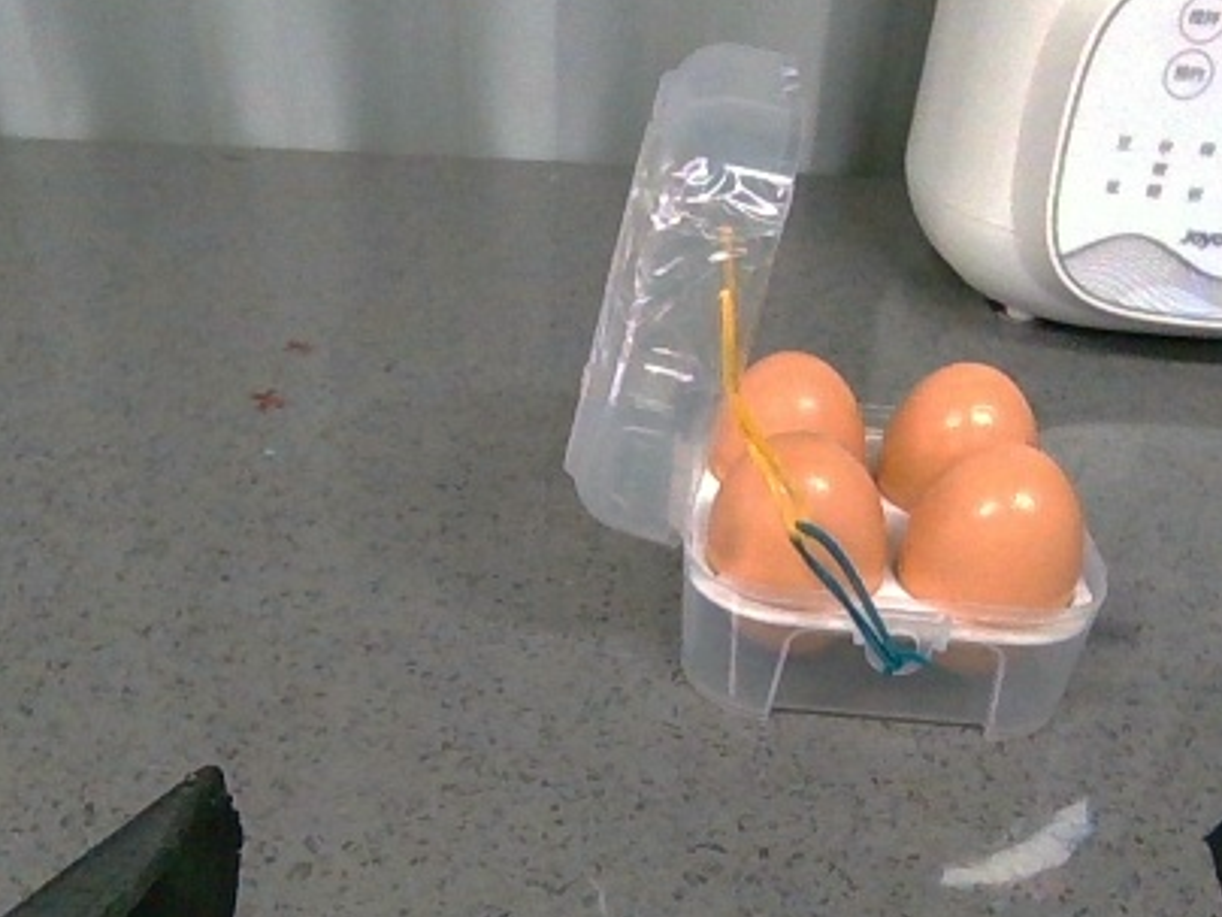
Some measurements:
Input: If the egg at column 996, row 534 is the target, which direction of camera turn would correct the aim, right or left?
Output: Right
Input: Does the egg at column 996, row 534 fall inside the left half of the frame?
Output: No
